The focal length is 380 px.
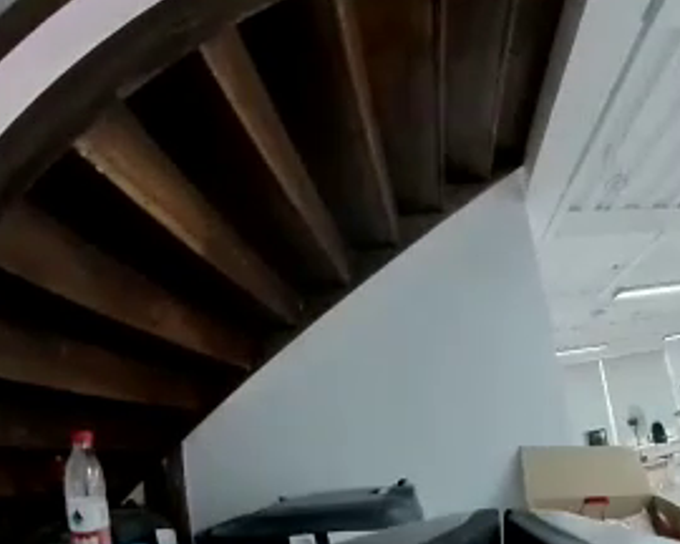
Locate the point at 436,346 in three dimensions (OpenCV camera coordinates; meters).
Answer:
(0.408, 0.324, 1.617)

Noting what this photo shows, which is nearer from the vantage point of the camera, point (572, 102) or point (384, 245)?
point (572, 102)

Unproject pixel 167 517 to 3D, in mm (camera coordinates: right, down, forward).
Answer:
(-872, 1056, 1626)

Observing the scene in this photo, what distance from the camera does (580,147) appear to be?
1.468 m

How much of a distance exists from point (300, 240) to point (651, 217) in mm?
2609

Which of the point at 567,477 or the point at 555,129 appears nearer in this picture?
the point at 567,477

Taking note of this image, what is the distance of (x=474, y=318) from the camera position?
5.342 ft

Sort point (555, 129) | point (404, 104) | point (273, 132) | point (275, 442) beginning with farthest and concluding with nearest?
point (275, 442), point (555, 129), point (404, 104), point (273, 132)

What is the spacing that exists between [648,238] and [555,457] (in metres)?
2.320

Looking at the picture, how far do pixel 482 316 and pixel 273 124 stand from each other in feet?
3.795

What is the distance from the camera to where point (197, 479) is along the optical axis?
5.639 ft

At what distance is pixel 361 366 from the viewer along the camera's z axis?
5.409 ft

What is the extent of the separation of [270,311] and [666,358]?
17.621ft

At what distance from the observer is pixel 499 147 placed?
176.0 cm

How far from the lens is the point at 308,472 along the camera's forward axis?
5.151 ft

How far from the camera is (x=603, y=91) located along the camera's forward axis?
1168 millimetres

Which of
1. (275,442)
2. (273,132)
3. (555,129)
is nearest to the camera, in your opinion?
(273,132)

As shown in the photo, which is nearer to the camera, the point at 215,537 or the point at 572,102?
the point at 215,537

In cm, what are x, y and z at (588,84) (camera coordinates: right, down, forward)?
(84.2, -74.4, 115.2)

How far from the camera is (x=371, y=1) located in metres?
0.888

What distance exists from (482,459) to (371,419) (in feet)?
1.675

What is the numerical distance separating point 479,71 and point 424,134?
0.964ft

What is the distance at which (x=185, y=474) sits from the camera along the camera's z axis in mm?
1741
